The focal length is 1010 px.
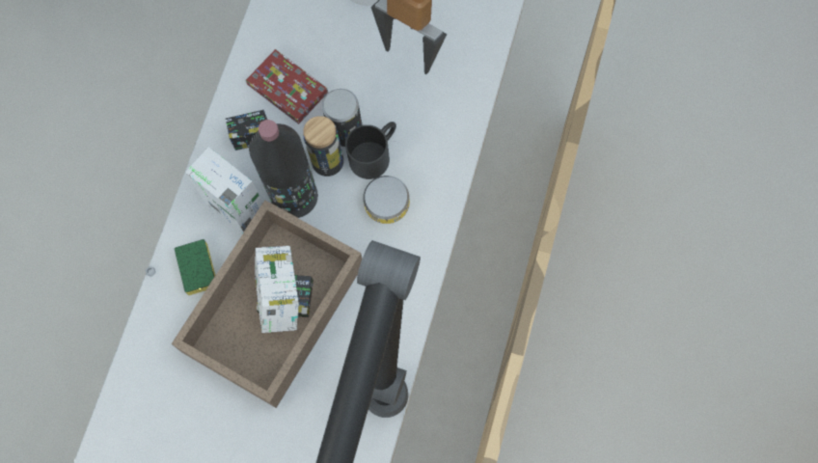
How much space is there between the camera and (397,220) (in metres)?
1.846

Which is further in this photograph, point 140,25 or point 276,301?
point 140,25

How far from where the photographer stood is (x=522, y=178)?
2.691 meters

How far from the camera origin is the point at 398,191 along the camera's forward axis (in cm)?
183.5

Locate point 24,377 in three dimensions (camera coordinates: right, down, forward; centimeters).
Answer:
(-97.9, 37.2, 256.1)

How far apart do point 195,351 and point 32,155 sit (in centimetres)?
130.1

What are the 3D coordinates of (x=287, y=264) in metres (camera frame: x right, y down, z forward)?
(-0.208, 0.057, 1.726)

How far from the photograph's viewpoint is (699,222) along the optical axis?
2.640 m

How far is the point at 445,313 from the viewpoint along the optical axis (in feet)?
8.476

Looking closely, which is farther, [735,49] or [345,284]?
[735,49]

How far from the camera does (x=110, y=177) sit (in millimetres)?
2724

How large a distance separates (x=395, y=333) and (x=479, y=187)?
4.343 ft

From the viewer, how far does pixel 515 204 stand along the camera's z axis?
267.0 cm

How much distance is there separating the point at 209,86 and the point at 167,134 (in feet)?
0.593

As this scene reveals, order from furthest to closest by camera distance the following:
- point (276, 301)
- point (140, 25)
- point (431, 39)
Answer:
1. point (140, 25)
2. point (276, 301)
3. point (431, 39)

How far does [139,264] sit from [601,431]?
4.143ft

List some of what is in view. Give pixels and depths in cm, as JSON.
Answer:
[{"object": "sponge", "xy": [195, 266], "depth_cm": 180.9}, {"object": "jar", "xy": [323, 146], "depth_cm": 174.9}]

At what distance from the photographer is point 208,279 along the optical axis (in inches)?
70.89
